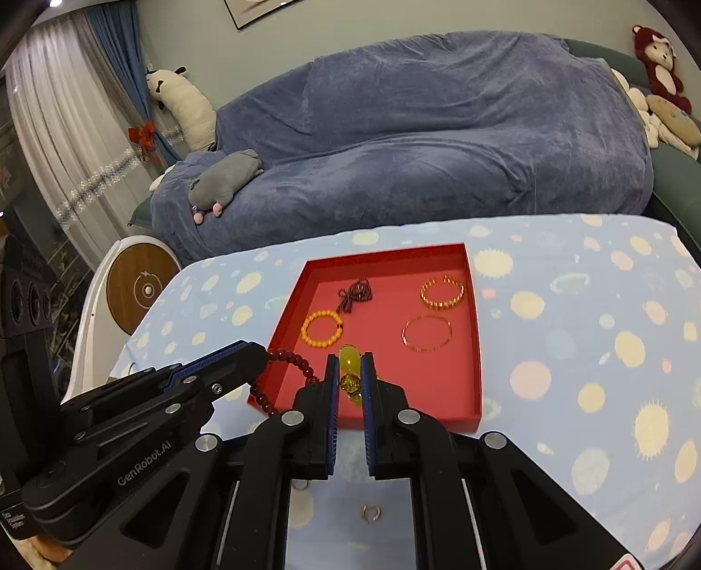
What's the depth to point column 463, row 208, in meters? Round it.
0.84 meters
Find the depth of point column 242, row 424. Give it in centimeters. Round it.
31 centimeters
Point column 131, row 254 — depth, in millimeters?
952 millimeters
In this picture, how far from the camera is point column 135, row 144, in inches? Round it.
47 inches
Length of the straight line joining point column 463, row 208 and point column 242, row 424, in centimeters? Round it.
85 centimeters
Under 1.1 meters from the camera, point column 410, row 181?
Yes
